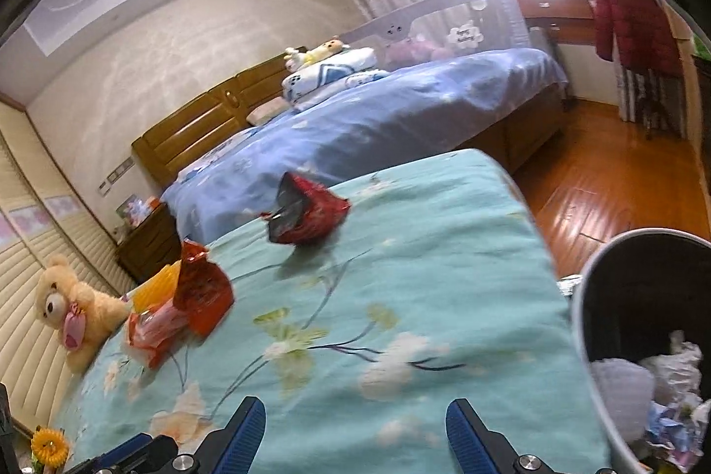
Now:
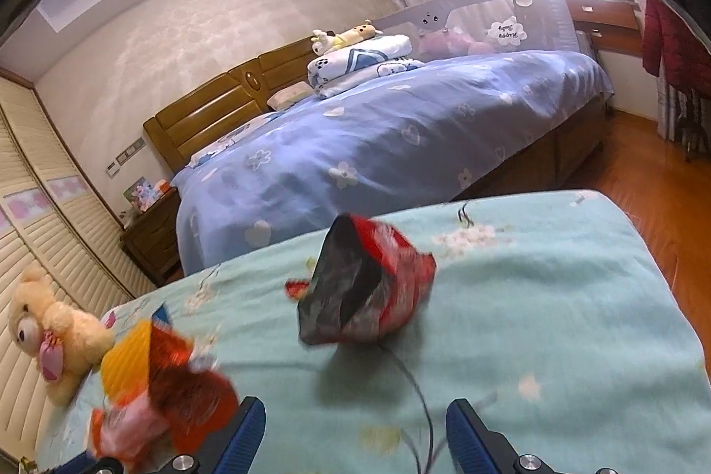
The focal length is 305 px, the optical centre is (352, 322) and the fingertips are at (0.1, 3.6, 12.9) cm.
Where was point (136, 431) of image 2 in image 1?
[161, 324]
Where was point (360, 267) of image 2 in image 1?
[301, 204]
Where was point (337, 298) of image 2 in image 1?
[290, 224]
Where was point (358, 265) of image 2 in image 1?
[299, 203]
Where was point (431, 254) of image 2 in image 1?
[347, 199]
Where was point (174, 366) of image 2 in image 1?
[198, 258]
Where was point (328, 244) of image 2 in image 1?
[280, 190]
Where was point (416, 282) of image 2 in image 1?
[333, 210]
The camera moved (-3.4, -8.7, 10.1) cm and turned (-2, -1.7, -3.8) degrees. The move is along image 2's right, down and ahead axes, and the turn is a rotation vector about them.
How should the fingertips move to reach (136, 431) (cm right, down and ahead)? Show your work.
Match in image 1: (161, 324)
Lens distortion: too large to triangulate
Depth by eye ≈ 14.4 cm
Right of the camera ≈ -13.3 cm
Down from the camera ≈ 6.7 cm
From the fingertips = (right, down, depth) − fingertips = (-13.3, 6.7, 14.4) − (0.1, 3.6, 12.9) = (-13.4, 3.1, 1.5) cm
Between the fingers? no
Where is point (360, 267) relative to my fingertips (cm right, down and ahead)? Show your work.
Match in image 1: (301, 204)
Lens distortion: too large to triangulate
Depth by eye ≈ 11.5 cm
Right of the camera = (x − centre x) × depth ÷ focal length = (360 − 352) × 11.5 ÷ 305 = 0.3 cm
Down from the camera = (y − centre y) × depth ÷ focal length = (267 − 322) × 11.5 ÷ 305 = -2.1 cm
From the fingertips = (right, down, depth) − fingertips = (0.3, -2.1, 11.5) − (0.1, 3.6, 12.9) = (0.2, -5.7, -1.4) cm
Between the fingers? no
